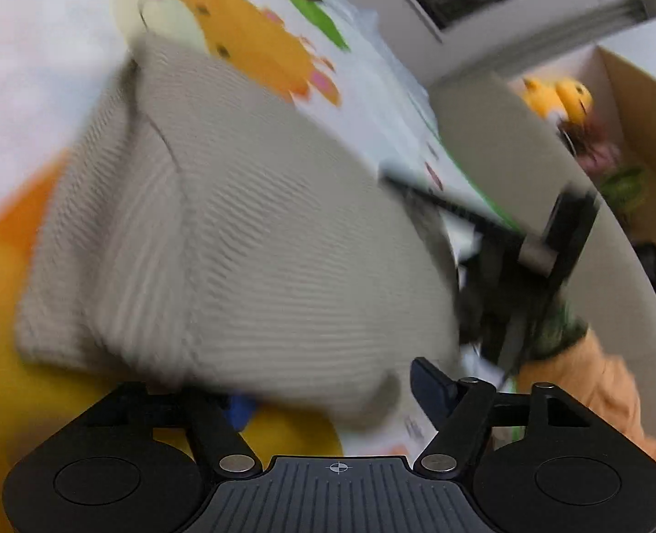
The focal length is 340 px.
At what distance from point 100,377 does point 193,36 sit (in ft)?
0.811

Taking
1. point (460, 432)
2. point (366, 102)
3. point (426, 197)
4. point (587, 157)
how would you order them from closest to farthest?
1. point (460, 432)
2. point (426, 197)
3. point (366, 102)
4. point (587, 157)

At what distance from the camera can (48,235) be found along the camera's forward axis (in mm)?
88

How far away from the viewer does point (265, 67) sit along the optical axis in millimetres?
271

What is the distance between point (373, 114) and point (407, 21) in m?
1.831

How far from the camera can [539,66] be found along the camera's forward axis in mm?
1066

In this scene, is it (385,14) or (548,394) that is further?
(385,14)

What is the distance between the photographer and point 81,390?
0.085 m

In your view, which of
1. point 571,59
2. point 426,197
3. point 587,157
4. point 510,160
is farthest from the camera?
point 571,59

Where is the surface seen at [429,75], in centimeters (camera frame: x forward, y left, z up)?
(189.1, -64.1, 123.9)

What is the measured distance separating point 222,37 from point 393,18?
6.627 feet

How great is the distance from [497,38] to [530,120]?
1344 millimetres

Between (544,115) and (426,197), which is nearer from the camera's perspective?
(426,197)

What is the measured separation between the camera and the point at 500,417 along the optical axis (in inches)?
3.13

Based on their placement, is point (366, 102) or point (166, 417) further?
point (366, 102)

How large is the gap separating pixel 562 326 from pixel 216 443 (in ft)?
0.957

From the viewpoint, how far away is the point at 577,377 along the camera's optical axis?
0.801ft

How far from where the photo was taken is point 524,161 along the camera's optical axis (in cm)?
74.6

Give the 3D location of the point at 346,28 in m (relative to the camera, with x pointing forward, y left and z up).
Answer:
(0.618, -0.036, 0.524)

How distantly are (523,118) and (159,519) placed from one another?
3.712ft

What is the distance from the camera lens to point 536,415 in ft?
0.226

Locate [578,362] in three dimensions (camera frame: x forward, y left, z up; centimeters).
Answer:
(24.4, -23.2, -8.7)

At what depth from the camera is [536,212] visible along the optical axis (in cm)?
63.6
